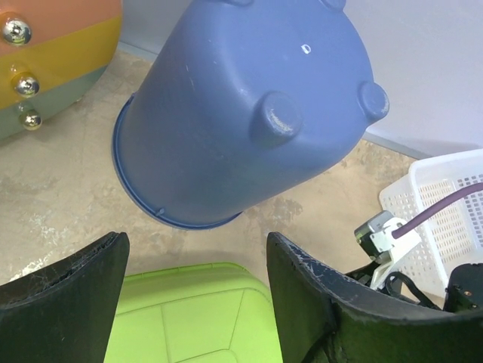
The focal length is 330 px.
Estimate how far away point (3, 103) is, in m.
0.313
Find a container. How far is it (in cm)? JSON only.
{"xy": [258, 101], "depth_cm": 23.7}
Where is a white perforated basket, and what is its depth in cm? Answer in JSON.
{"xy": [475, 234], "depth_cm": 77.8}
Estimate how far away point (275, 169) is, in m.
0.274
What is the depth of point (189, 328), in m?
0.363
